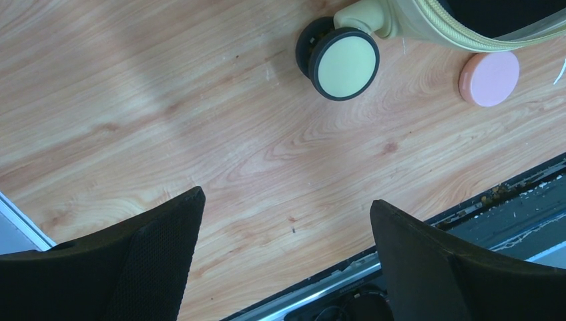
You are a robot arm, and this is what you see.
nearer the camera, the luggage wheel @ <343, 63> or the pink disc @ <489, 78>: the luggage wheel
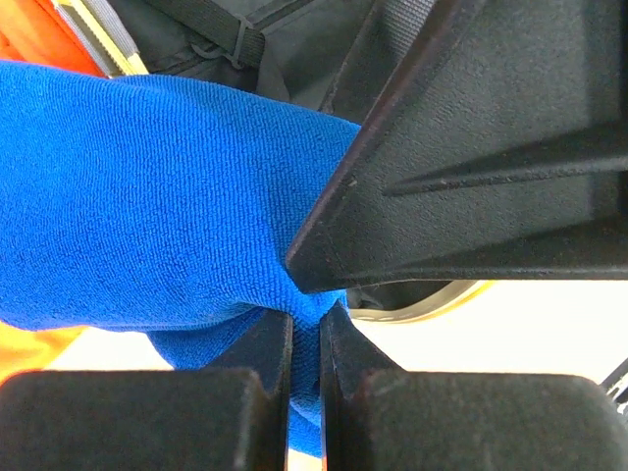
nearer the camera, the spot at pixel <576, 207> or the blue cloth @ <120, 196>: the spot at pixel <576, 207>
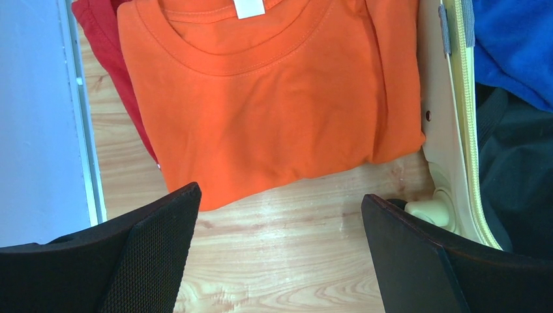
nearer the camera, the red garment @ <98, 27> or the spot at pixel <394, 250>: the spot at pixel <394, 250>
